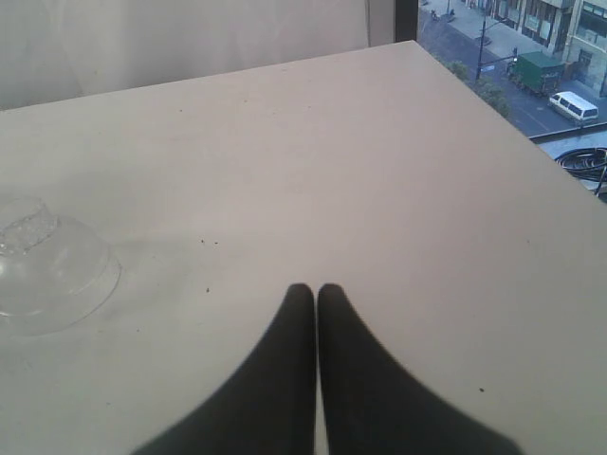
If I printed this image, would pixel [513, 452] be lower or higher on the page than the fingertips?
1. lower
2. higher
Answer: 1.
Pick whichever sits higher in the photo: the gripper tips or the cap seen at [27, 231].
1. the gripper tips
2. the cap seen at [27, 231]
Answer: 2.
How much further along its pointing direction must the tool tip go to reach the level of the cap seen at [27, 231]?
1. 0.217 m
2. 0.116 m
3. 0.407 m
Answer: 1.
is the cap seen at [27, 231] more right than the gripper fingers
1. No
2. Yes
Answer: 1.
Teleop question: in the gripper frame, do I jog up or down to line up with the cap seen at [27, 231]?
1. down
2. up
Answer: 1.
